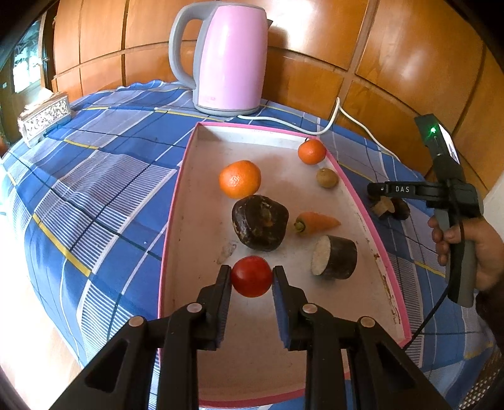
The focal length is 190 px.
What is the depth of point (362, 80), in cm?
33.4
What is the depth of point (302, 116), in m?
0.400
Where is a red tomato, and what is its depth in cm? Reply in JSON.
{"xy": [251, 276], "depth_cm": 10.6}
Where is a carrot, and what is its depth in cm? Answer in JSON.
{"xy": [317, 222], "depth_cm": 17.1}
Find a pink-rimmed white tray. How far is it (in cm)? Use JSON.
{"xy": [176, 202], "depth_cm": 15.4}
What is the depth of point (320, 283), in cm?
15.1
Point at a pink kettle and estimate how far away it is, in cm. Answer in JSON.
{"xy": [228, 57], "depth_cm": 24.4}
